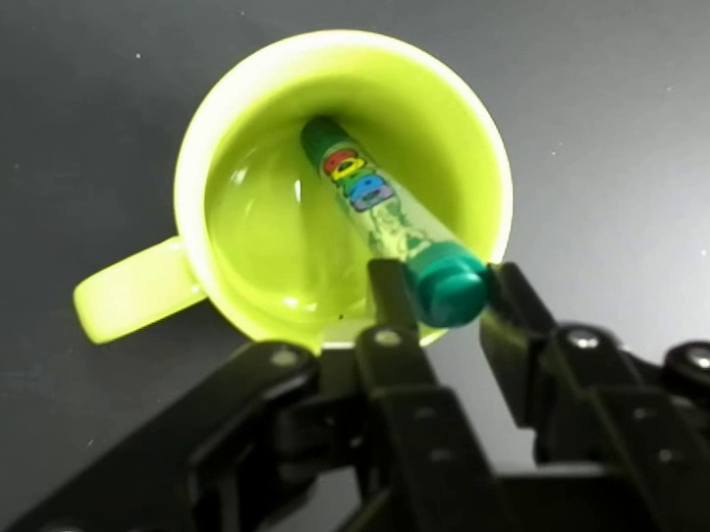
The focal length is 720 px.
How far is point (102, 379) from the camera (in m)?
0.261
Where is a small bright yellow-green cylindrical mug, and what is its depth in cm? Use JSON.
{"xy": [268, 252], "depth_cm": 26.8}
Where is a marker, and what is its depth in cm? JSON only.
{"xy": [404, 231], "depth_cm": 18.1}
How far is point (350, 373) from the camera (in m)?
0.126
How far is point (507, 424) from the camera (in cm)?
28.1
